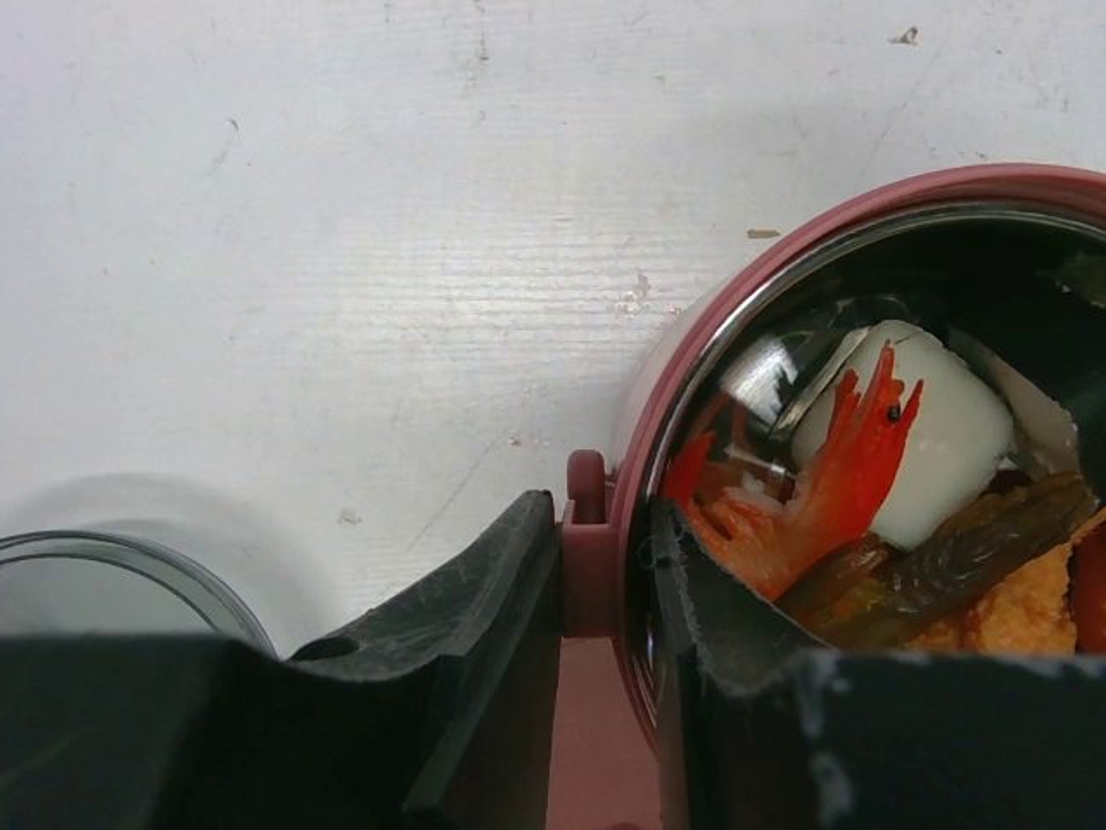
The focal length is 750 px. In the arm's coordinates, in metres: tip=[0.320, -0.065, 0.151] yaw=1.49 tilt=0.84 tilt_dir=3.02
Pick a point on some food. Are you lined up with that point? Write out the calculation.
Food: at (937, 450)
Going straight down, the gripper lands at: (601, 449)
Gap right in the image ≈ 0.070 m
Gap up in the image ≈ 0.012 m
Image right, in the arm's axes = (cos(yaw), sin(yaw)) = (cos(1.49), sin(1.49)) = (0.081, 0.997)
Image up, in the arm's axes = (-sin(yaw), cos(yaw)) = (-0.997, 0.081)
Move = gap right * image right + gap up * image up = 0.070 * (0.081, 0.997) + 0.012 * (-0.997, 0.081) = (-0.006, 0.071) m
Target = tip + move = (0.320, -0.065) + (-0.006, 0.071) = (0.314, 0.006) m
Distance to move = sqrt((-0.006)^2 + 0.071^2) = 0.071 m
Lined up (within 0.02 m)? 0.071 >= 0.02, so no
